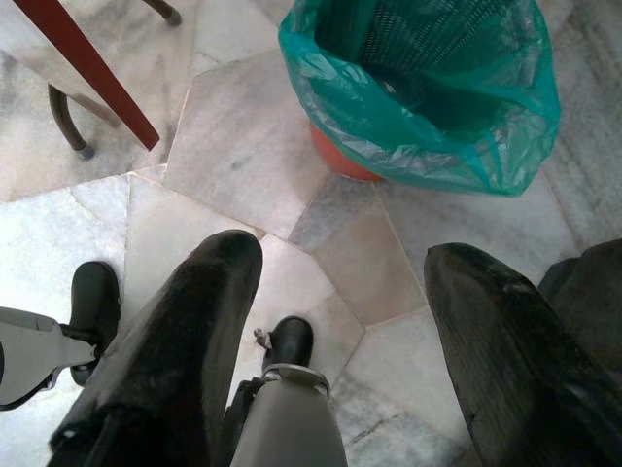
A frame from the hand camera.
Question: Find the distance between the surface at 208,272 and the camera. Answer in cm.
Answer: I'd say 7.2 cm.

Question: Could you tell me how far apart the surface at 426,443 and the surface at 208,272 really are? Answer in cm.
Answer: Best guess: 69.1 cm.

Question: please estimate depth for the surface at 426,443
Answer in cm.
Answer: Roughly 63.1 cm.

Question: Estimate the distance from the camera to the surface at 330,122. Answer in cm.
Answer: 39.6 cm, roughly.

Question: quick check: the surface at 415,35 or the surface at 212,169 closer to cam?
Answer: The surface at 415,35, it seems.

